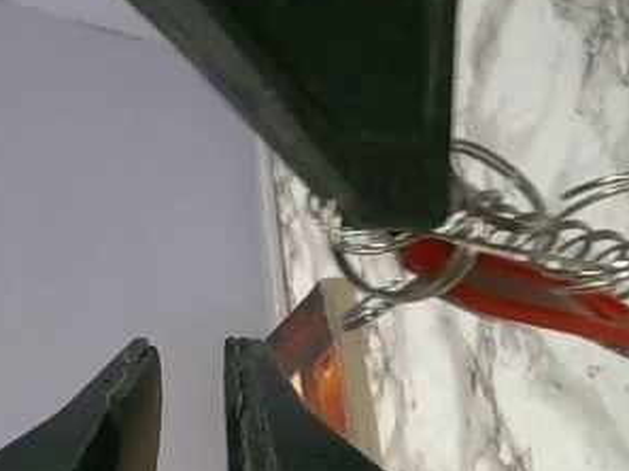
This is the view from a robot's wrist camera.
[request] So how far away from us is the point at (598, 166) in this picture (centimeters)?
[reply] 49 cm.
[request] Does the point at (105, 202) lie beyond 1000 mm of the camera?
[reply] No.
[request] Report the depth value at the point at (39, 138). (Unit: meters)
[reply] 0.76 m.
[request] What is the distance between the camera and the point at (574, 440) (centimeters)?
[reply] 47 cm.
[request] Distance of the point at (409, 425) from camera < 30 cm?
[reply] No.
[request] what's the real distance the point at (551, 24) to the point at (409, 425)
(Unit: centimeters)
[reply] 28 cm.
